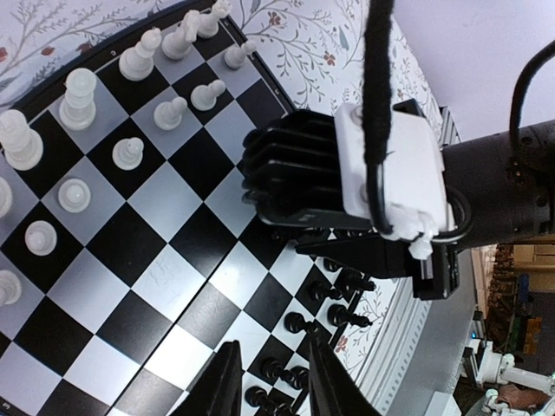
The board seen at 165,269 from pixel 408,237, distance, in centimetres? Leave out the unit.
Answer:
12.0
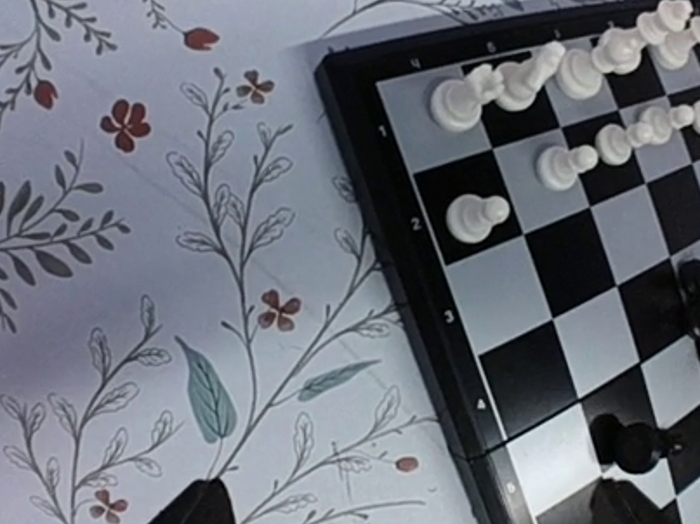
Pixel 506,18 from the lone black pawn seen at 636,443, distance, in centimetres? Leave out the unit.
Answer:
16.5
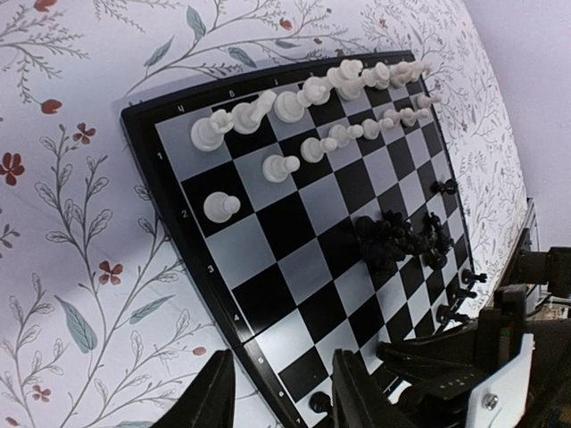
The board seen at 295,267 from pixel 444,149, distance, in centimetres? Leave out the unit.
Answer:
21.5
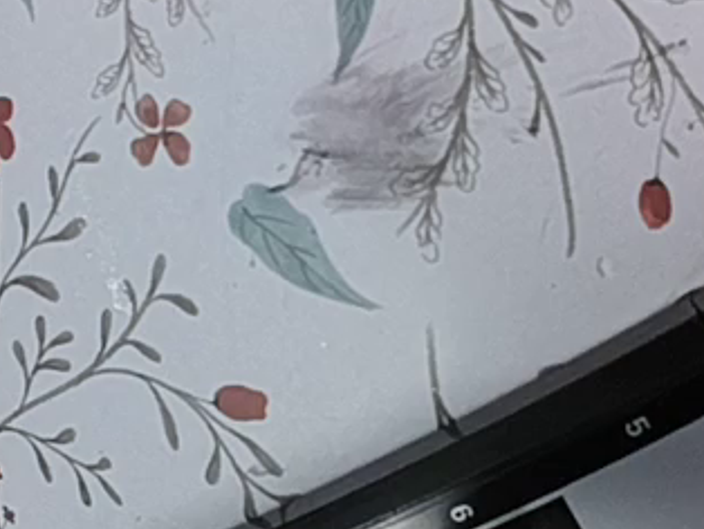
Pixel 173,384 from the board seen at 595,415, distance, in centimetres? Leave out the unit.
Answer:
8.2
